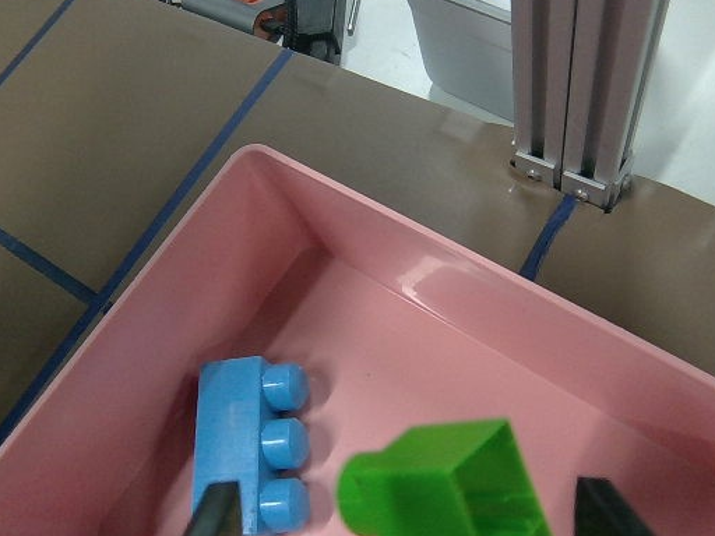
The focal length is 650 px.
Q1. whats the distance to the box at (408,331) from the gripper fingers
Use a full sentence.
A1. The distance separating the box at (408,331) from the fingertips is 22.9 centimeters.

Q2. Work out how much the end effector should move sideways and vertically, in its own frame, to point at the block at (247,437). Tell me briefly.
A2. Move 7.1 centimeters left and 5.4 centimeters down.

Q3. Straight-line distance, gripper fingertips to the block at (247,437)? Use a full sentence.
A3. Measured at the fingertips, my distance to the block at (247,437) is 20.5 centimeters.

